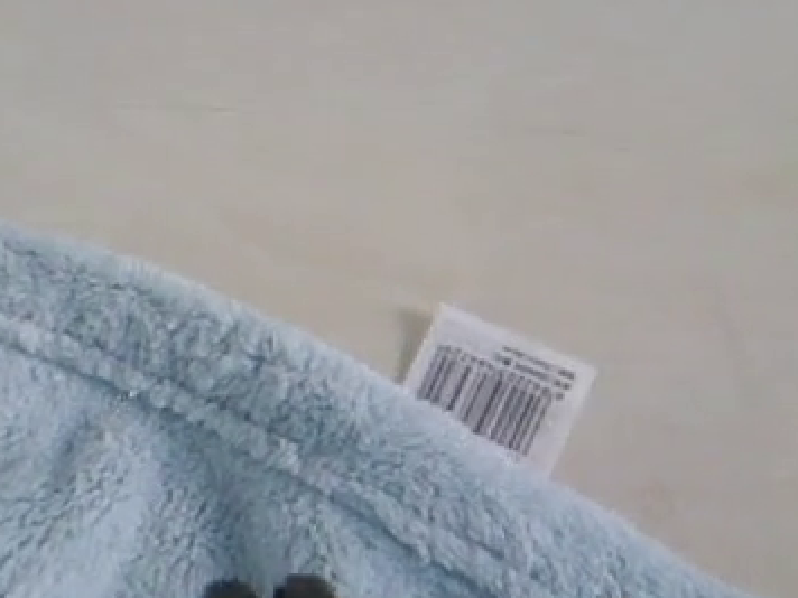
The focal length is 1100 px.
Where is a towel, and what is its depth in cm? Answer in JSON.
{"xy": [7, 525], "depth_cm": 19.9}
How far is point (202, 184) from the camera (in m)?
0.215
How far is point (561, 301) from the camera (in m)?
0.203
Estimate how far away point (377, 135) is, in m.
0.214
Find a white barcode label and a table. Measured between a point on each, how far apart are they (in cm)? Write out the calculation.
White barcode label: at (498, 381), depth ≈ 19.9 cm
Table: at (453, 99), depth ≈ 21.5 cm
Gap in the image plane ≈ 5.5 cm
Depth gap = 21.5 − 19.9 = 1.6 cm
Total distance = √(gap in the image plane² + depth gap²) = √(5.5² + 1.6²) = 5.7 cm
